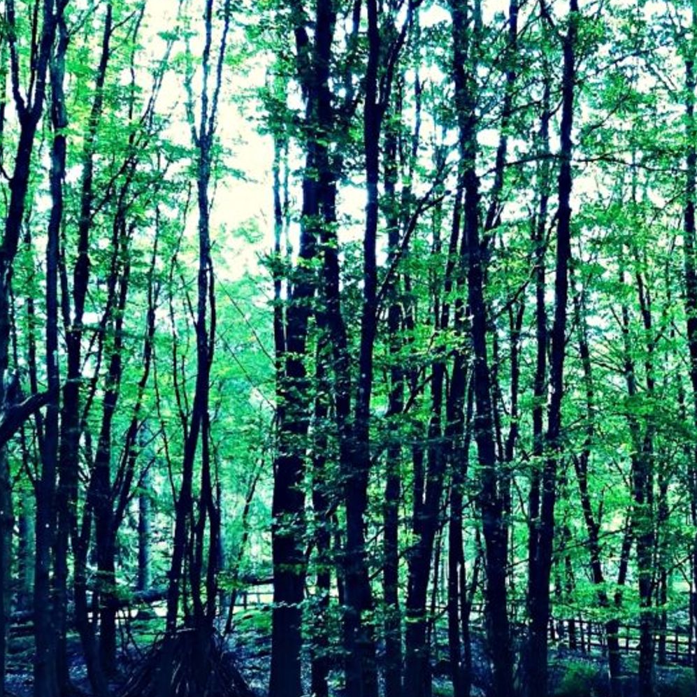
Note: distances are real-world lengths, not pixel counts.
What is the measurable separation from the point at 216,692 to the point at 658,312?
1040 cm

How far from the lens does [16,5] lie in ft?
48.3

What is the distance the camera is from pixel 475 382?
27.7 feet

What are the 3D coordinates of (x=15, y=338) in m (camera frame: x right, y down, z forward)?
(-5.17, -0.12, 15.05)

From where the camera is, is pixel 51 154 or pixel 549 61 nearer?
pixel 549 61

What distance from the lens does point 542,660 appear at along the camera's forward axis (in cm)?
793

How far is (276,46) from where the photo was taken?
8.21 meters

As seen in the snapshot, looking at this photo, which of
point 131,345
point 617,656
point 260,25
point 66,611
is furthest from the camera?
point 131,345

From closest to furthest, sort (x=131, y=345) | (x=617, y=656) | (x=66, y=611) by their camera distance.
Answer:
1. (x=617, y=656)
2. (x=66, y=611)
3. (x=131, y=345)

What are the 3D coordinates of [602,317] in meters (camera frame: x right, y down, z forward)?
(4.70, -0.58, 16.31)

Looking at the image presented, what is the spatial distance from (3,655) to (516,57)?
583 centimetres

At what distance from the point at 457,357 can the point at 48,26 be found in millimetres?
6729

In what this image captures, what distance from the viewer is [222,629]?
2192 cm

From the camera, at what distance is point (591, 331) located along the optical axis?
48.9 feet

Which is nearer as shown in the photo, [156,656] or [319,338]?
[319,338]

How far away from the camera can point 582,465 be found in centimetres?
1347

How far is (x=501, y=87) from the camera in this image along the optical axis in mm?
7698

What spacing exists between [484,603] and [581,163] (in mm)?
4513

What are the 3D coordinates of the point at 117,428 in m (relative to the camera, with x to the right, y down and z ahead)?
(-5.73, 2.07, 23.67)

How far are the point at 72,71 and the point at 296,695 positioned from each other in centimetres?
1128

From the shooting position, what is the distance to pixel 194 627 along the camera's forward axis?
15266 millimetres

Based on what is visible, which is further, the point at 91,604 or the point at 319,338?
the point at 91,604

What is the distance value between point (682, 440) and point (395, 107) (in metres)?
4.95
